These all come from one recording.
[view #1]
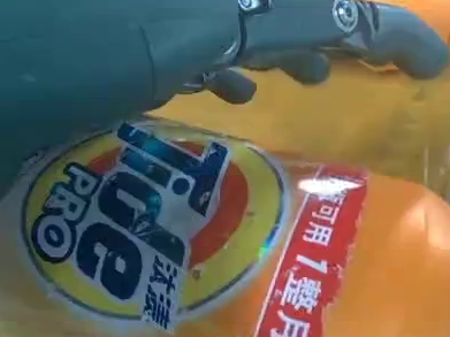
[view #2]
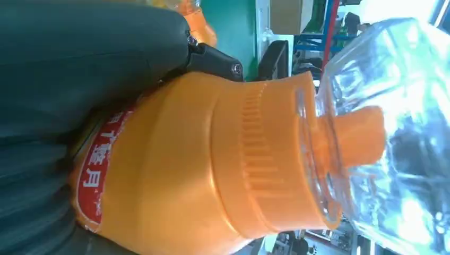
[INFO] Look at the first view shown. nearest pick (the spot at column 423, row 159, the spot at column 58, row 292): the spot at column 58, row 292
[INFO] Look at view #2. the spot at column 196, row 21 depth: 390 millimeters
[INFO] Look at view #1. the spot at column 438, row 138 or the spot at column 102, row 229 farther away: the spot at column 438, row 138
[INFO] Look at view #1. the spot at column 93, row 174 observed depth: 112 millimeters
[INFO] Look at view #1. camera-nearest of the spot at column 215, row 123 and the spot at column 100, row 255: the spot at column 100, row 255
